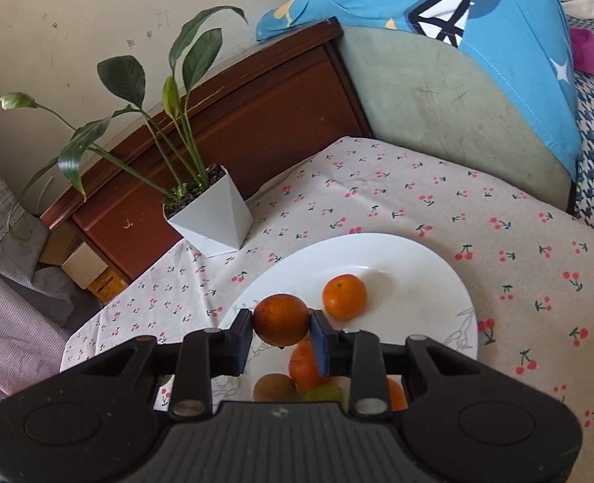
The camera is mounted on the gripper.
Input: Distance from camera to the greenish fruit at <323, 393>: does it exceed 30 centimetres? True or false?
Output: False
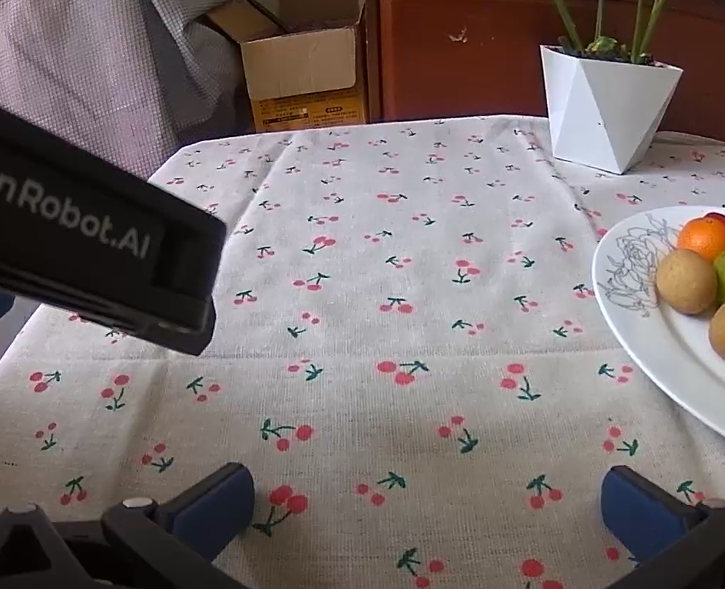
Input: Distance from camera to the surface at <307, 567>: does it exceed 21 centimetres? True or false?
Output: False
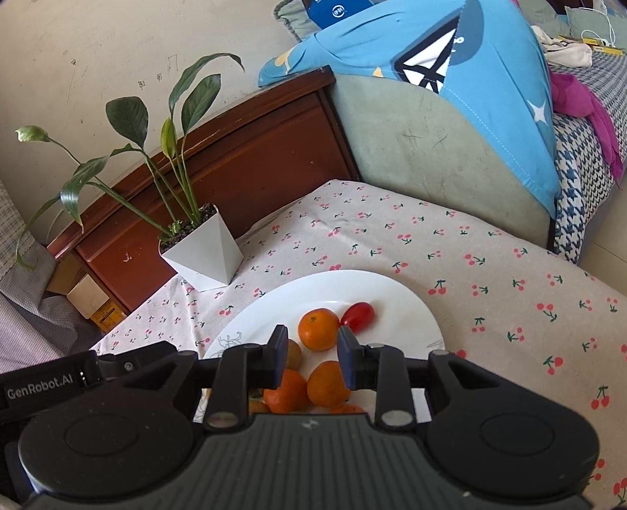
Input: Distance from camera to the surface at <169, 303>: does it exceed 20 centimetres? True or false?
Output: True
